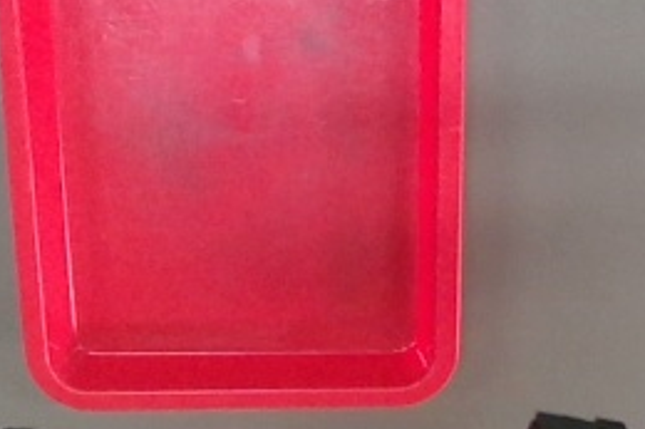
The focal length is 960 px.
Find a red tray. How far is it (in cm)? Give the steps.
Pixel: (231, 132)
Endpoints: (6, 131), (462, 131)
Apparent span = 462 - 6 = 456 px
Physical span ~ 26.6 cm
Distance = focal length * physical span / apparent span = 960 * 26.6 / 456 = 56.0 cm
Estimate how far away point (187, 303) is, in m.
0.607
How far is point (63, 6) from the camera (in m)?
0.566
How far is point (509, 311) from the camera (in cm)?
61.4
